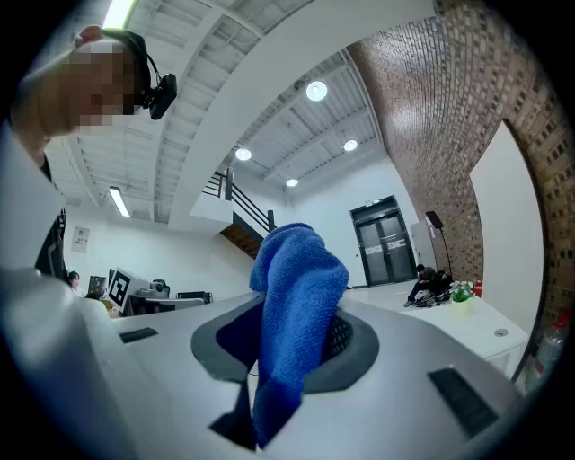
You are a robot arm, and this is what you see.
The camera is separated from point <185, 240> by 3.46 meters.
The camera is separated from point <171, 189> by 2.12 meters.
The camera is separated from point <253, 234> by 4.13 meters.
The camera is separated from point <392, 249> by 4.35 meters.
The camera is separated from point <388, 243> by 4.47 meters.
